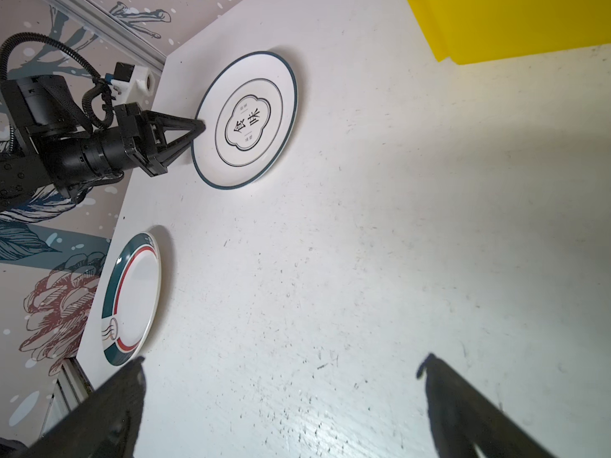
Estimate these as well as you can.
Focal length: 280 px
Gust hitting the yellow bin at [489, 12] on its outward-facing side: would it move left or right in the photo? left
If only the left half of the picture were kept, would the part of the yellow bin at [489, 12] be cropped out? yes
